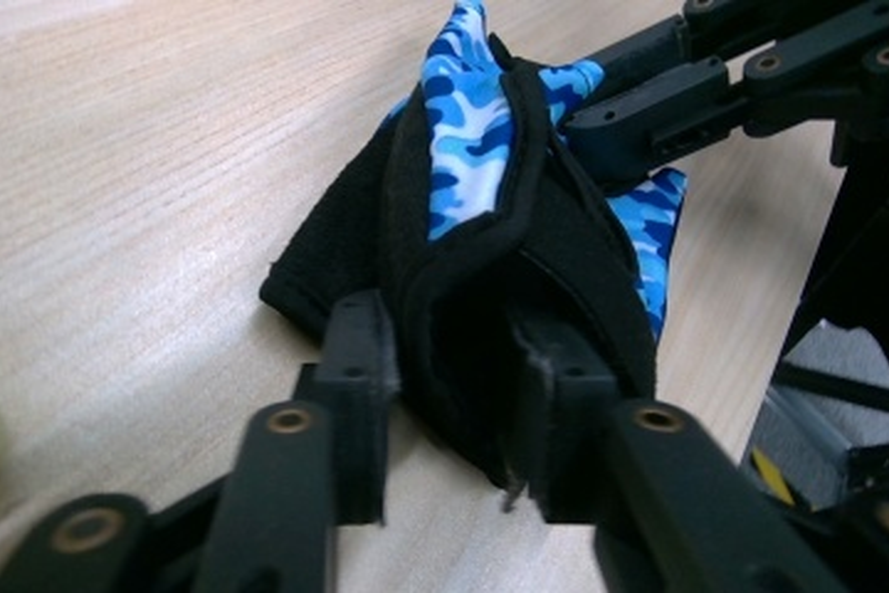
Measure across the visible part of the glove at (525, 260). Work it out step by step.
True span: about 6.6 cm
Edge pixels: (366, 149), (656, 351)
Span in the image = sqrt((656 - 366)^2 + (351 - 149)^2) = 353 px
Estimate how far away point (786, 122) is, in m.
0.130
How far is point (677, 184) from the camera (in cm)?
14.7
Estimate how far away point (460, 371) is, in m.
0.091
